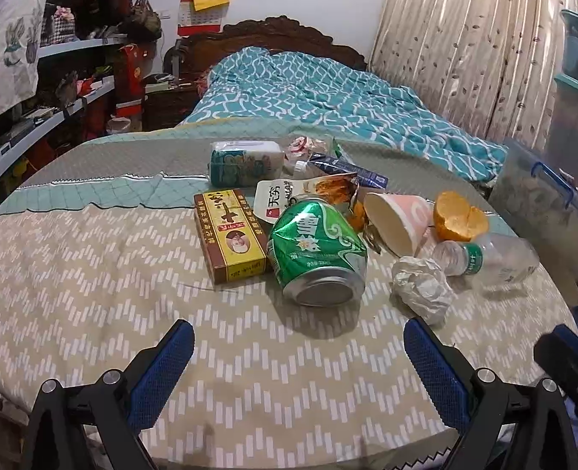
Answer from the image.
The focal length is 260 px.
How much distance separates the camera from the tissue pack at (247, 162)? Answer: Depth: 33.5 centimeters.
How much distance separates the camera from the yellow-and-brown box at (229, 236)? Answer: Depth: 24.5 centimeters.
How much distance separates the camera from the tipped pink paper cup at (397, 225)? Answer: Depth: 28.5 centimeters.
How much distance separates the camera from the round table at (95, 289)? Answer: Depth: 19.7 centimeters.
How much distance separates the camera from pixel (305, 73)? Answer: Depth: 172.1 centimeters.
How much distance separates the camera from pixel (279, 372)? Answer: Depth: 17.5 centimeters.
